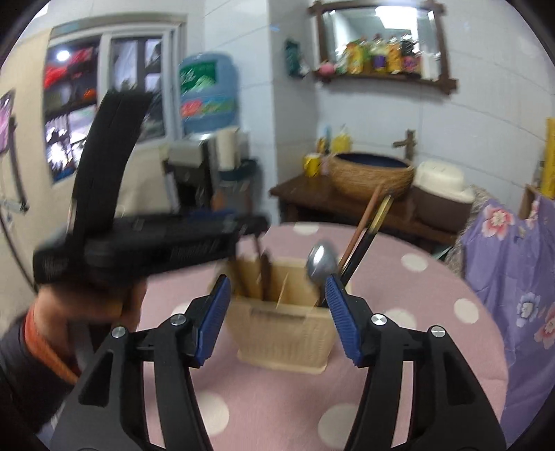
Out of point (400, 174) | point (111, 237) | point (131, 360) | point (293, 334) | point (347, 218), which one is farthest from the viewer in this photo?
point (347, 218)

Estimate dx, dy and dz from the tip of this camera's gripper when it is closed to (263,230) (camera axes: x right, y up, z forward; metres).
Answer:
(-0.014, 0.031, 0.050)

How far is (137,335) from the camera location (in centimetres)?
6.9

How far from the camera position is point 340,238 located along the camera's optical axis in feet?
1.832

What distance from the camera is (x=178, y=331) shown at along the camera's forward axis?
0.072 m

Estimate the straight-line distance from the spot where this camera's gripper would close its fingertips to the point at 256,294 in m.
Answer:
0.149

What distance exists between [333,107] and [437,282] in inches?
40.52

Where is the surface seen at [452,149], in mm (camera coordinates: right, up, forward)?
(854, 366, 734)

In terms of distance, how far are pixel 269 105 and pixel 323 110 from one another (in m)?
0.408

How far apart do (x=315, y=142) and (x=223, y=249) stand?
3.891 ft

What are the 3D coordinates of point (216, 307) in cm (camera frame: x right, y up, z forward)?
(-3.0, -4.1, 9.6)

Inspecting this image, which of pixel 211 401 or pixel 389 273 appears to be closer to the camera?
pixel 211 401

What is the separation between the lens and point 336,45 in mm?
850

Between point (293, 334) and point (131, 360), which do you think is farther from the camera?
point (293, 334)

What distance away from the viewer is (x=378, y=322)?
0.077 metres

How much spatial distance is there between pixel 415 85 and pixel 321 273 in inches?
42.34

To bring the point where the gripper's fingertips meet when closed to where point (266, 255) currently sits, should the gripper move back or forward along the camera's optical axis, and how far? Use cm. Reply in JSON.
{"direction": "forward", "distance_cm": 10.4}

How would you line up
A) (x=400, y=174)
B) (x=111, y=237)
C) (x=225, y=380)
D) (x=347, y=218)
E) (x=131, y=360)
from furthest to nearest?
(x=347, y=218) > (x=400, y=174) > (x=225, y=380) > (x=111, y=237) > (x=131, y=360)

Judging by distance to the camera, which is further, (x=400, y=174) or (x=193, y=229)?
(x=400, y=174)

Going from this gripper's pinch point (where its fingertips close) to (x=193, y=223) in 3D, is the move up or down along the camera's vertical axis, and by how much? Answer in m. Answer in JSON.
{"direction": "up", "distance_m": 0.037}

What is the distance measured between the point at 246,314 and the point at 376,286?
303mm

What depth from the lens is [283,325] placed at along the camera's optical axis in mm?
195

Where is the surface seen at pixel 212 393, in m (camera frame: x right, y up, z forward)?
(-0.092, -0.238, 0.218)

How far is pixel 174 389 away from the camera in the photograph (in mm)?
45

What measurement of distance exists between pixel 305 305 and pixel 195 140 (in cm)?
81.8

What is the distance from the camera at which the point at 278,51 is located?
729mm

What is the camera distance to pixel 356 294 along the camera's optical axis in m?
0.379
